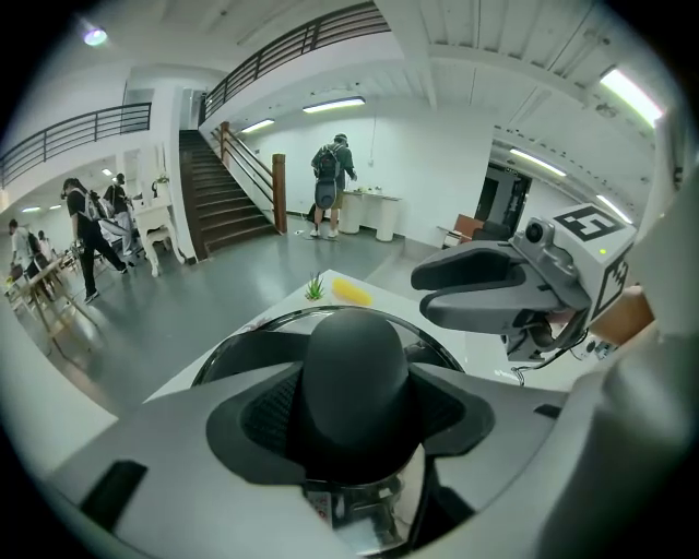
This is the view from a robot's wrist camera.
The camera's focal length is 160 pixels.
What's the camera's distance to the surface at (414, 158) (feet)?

About 7.5 feet

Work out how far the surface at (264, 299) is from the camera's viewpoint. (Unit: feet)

About 4.2 feet

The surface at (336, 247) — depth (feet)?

About 7.7 feet

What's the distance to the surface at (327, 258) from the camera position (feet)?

About 6.7 feet

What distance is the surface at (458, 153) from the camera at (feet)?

About 6.3 feet

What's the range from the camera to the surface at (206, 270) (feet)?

About 4.9 feet

